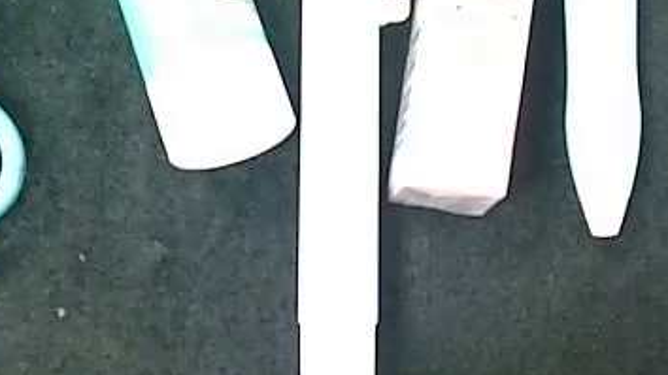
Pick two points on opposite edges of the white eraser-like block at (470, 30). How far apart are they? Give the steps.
Actual span: about 1.9 cm
Edges: (412, 22), (526, 38)
Span in the image = sqrt((526 - 412)^2 + (38 - 22)^2) = 115 px
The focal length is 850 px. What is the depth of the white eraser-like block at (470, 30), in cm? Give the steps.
Depth = focal length * actual span / span in the image = 850 * 1.9 / 115 = 14.0 cm
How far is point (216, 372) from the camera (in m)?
0.145
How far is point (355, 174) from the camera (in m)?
0.141
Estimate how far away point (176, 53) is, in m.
0.136
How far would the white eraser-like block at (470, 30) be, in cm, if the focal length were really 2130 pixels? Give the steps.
Depth = focal length * actual span / span in the image = 2130 * 1.9 / 115 = 35.2 cm
